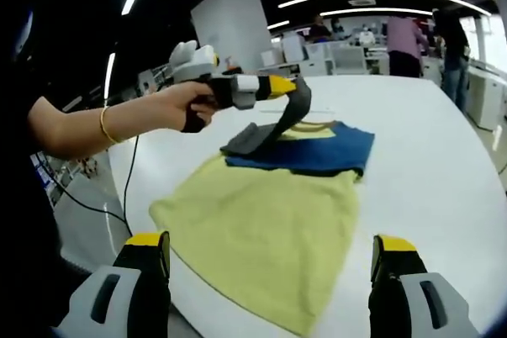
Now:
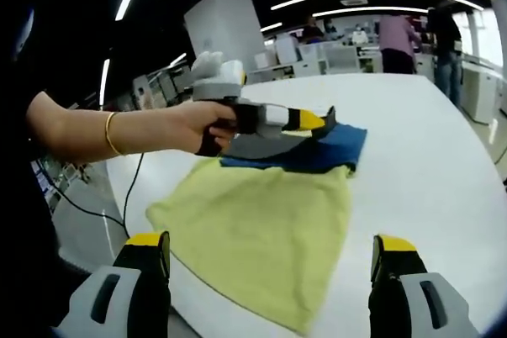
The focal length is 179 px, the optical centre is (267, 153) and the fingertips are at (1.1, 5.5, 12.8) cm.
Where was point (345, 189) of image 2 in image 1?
[352, 194]
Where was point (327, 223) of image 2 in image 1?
[333, 227]
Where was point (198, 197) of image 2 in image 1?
[202, 196]
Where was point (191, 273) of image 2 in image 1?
[194, 274]
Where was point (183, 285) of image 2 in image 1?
[186, 285]
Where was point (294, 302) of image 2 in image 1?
[298, 306]
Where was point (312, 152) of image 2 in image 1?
[318, 155]
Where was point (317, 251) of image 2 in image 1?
[322, 256]
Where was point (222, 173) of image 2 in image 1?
[227, 173]
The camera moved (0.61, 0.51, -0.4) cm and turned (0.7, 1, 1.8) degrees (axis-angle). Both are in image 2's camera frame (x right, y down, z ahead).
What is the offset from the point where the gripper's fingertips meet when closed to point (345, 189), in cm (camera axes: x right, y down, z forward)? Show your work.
Same point in image 1: (352, 194)
Lens distortion: small
With the camera's turn undone = (352, 194) rotated by (-0.7, -1, -1.8) degrees = (350, 193)
Parallax in x = 350 - 345 = 5 px, too small to triangulate
Depth by eye: about 22.8 cm
Right of the camera: about 10.8 cm
Down from the camera: about 5.0 cm
From the fingertips = (right, down, depth) - fingertips = (10.8, 5.0, 22.8) - (1.1, 5.5, 12.8) = (9.7, -0.5, 10.0) cm
Between the fingers? no
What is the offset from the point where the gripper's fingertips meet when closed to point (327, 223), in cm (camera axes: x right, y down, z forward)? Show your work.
Same point in image 1: (333, 227)
Lens distortion: too large to triangulate
Depth by eye: about 19.9 cm
Right of the camera: about 7.3 cm
Down from the camera: about 8.5 cm
From the fingertips = (right, down, depth) - fingertips = (7.3, 8.5, 19.9) - (1.1, 5.5, 12.8) = (6.2, 3.0, 7.1) cm
Between the fingers? no
